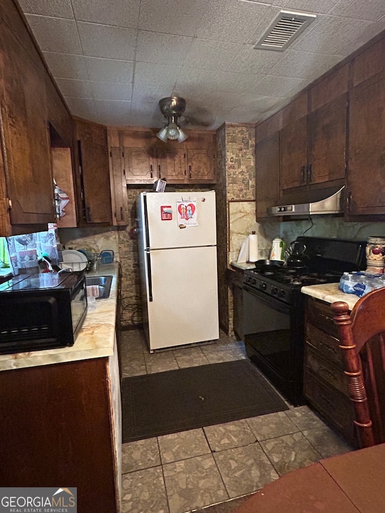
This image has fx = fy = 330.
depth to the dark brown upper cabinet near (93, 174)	3.434 m.
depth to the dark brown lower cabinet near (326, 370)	2.319 m.
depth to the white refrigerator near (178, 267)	3.487 m.
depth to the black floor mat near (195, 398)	2.759 m.
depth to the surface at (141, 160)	3.700 m.
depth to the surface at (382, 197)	2.195 m.
